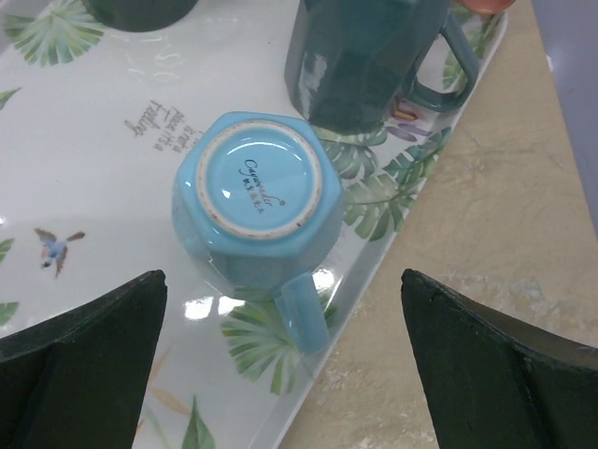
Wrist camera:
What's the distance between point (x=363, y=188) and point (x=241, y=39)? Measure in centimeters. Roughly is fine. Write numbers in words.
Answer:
Fourteen centimetres.
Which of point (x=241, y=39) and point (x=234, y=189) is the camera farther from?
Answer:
Point (x=241, y=39).
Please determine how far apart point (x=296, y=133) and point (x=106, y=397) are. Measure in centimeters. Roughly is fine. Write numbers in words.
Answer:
Eleven centimetres.
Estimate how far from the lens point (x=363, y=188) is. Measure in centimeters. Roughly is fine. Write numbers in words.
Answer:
Twenty-seven centimetres.
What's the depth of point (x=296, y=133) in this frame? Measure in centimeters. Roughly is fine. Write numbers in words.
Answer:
Sixteen centimetres.
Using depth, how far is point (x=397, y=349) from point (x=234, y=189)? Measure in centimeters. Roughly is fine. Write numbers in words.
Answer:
Sixteen centimetres.
